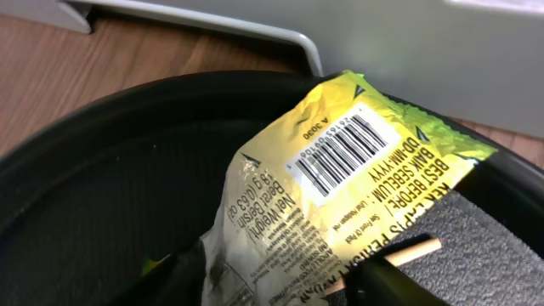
How far is the surface at <391, 194> from where the picture was taken? Use inches. Answer in JSON.

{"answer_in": 2.8}

How far is the surface at <98, 162> from where the picture was taken? Use inches. Answer in JSON.

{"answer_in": 5.8}

How far is the surface at <485, 184> from where the picture was taken? Use inches. Answer in JSON.

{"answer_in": 4.0}

How far is the surface at <507, 276> from where the picture was taken? Use inches. Answer in JSON.

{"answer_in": 3.8}

How far is the surface at <121, 111> from where the picture was taken? Use inches. Answer in JSON.

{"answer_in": 5.5}

How far is the surface at <353, 186> from where the picture was taken? Use inches. Answer in JSON.

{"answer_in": 2.9}

How distant is the surface at <485, 184> from the surface at <436, 126>? Use inches. Answer in JSON.

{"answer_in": 1.7}

